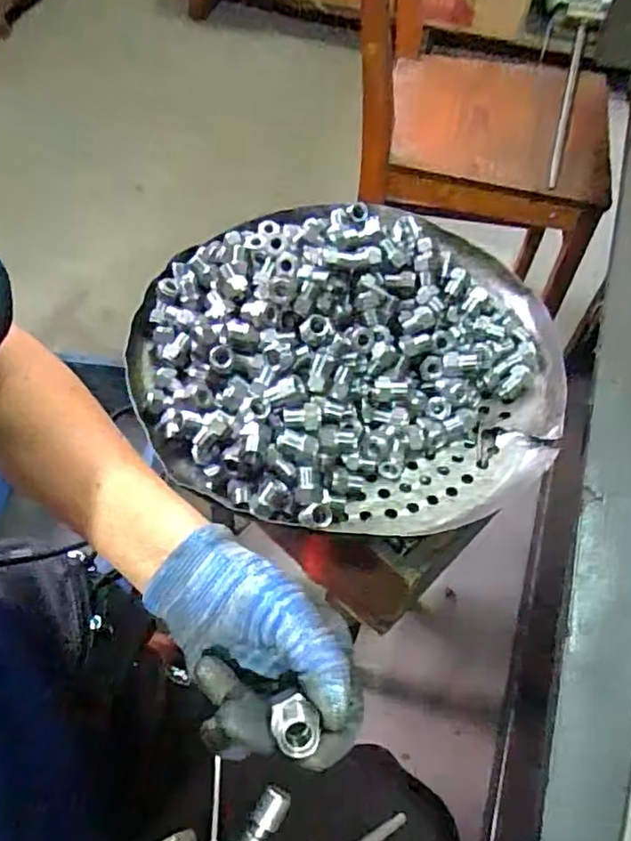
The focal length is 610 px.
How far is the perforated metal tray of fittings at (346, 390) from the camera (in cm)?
54.5
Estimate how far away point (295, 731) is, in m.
0.262
